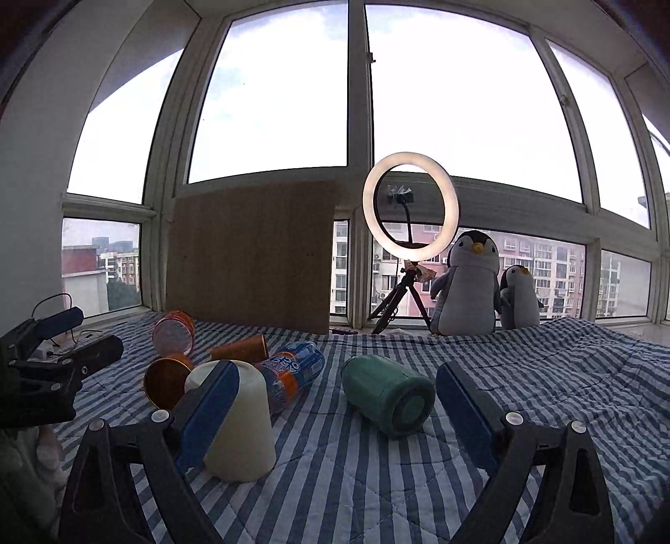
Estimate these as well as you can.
[request] I'd like the distance from the camera to the surface at (323, 371). Answer in centimetres. Answer in a sentence.
[reply] The estimated depth of the surface at (323, 371) from the camera is 40.9 centimeters.
[request] From this vantage point, how far off is the surface at (311, 348)? Answer in centimetres. Answer in a sentence.
[reply] The surface at (311, 348) has a depth from the camera of 36.3 centimeters.
[request] What's the depth of the surface at (213, 104) in this frame? Answer in centimetres. Answer in a sentence.
[reply] Relative to the camera, the surface at (213, 104) sits at a depth of 71.3 centimeters.
[request] How far from the camera would you say the surface at (231, 247) is? Answer in centimetres. Answer in a sentence.
[reply] The distance from the camera to the surface at (231, 247) is 67.7 centimeters.
[request] how far past the surface at (150, 403) is the surface at (464, 205), depth-wise
Answer in centimetres. Answer in a sentence.
[reply] The camera's distance to the surface at (464, 205) is greater than its distance to the surface at (150, 403) by 37.5 centimeters.
[request] Can you measure the surface at (323, 371) to the surface at (311, 348)? Answer in centimetres. Answer in a sentence.
[reply] The vector from the surface at (323, 371) to the surface at (311, 348) has a length of 6.9 centimeters.
[request] Checking: how far is the surface at (367, 421) from my camera right now? Answer in centimetres. Answer in a sentence.
[reply] The camera sees the surface at (367, 421) at a depth of 27.3 centimeters.
